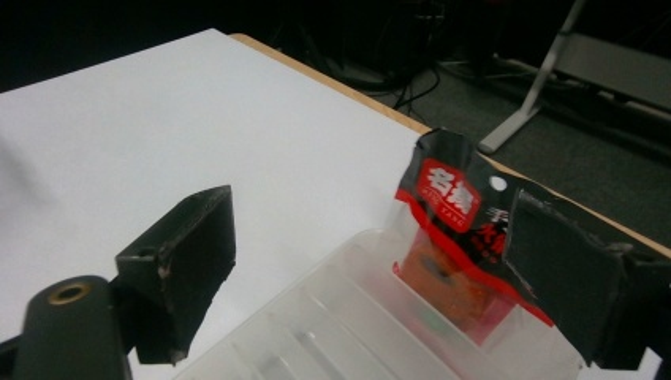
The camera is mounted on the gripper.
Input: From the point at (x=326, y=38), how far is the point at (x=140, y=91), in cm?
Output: 124.1 cm.
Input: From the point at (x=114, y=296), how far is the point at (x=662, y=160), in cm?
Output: 196.3 cm.
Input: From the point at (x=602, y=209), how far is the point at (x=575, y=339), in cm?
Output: 148.0 cm.
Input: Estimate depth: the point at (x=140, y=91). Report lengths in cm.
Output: 48.8 cm.
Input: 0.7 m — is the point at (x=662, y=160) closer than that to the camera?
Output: No.
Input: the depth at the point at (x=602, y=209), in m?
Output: 1.234 m.
